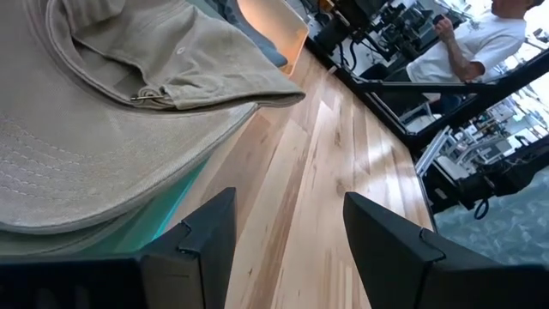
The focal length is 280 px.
Estimate the distance between the camera and the surface at (438, 86). I need it in inches. 26.8
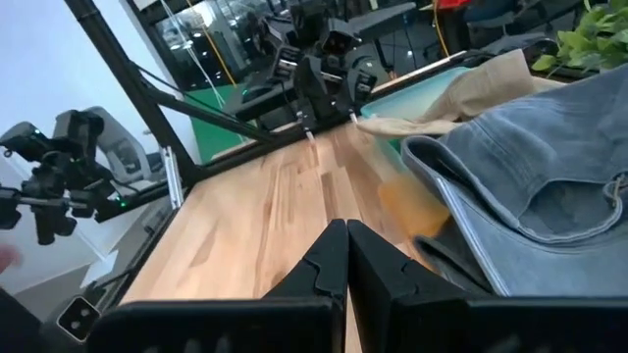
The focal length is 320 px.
Estimate the distance between the camera and the surface at (250, 98). I need it in inches. 45.5
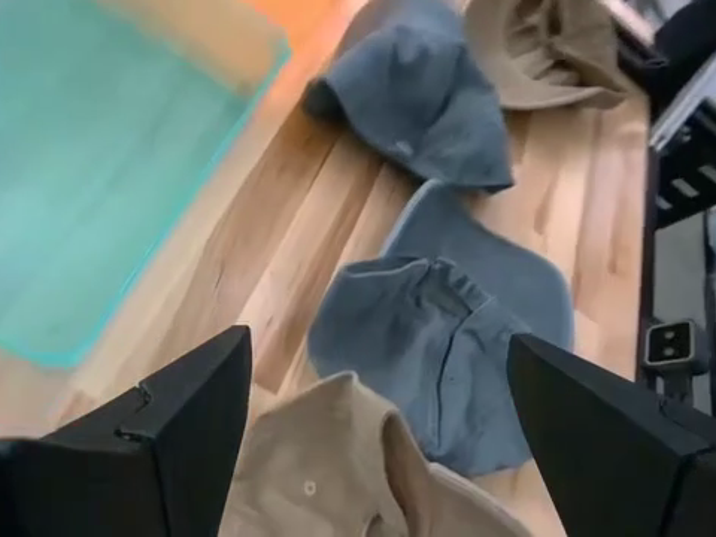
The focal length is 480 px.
Estimate the distance between the camera and the blue-grey hat at (448, 336). I need it in inches. 14.5
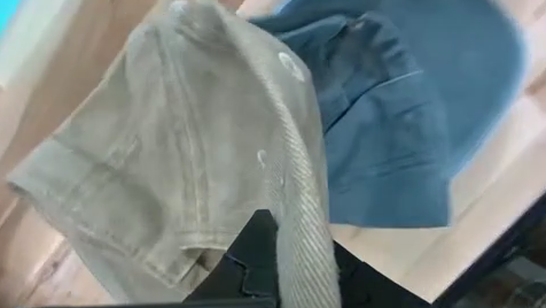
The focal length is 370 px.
Estimate the distance between the camera and the surface at (277, 237). I need it in inches. 3.4
